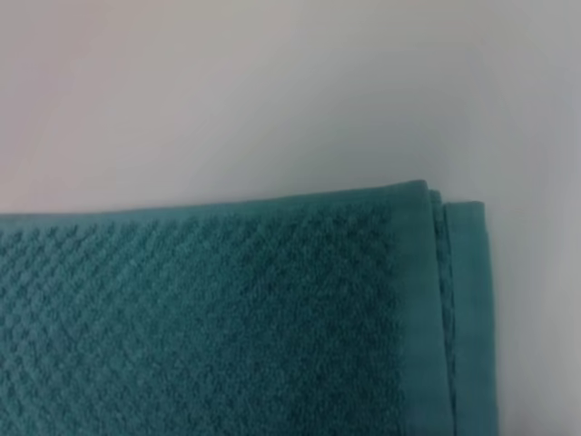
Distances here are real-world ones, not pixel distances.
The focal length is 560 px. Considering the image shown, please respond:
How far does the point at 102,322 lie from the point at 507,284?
0.143 metres

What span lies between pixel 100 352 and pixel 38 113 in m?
0.095

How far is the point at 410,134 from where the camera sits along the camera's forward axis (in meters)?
0.213

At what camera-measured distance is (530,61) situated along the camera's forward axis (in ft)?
0.717

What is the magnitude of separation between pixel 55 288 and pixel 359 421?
11.6cm

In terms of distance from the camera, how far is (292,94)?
218mm

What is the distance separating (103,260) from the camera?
205 millimetres

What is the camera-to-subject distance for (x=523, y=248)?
0.666 ft

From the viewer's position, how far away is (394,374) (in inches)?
7.63

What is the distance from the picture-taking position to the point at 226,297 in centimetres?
20.0

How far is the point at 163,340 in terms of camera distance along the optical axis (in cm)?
19.9

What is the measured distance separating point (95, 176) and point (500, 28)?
166mm

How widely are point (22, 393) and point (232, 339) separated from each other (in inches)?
2.97

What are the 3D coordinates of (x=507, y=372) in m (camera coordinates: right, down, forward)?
(0.079, 0.055, 0.194)

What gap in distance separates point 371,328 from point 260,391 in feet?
0.145

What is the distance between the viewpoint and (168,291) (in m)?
0.202

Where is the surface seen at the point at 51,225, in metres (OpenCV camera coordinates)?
(-0.083, 0.005, 0.211)

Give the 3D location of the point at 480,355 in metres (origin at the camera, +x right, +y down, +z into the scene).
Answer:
(0.071, 0.049, 0.196)
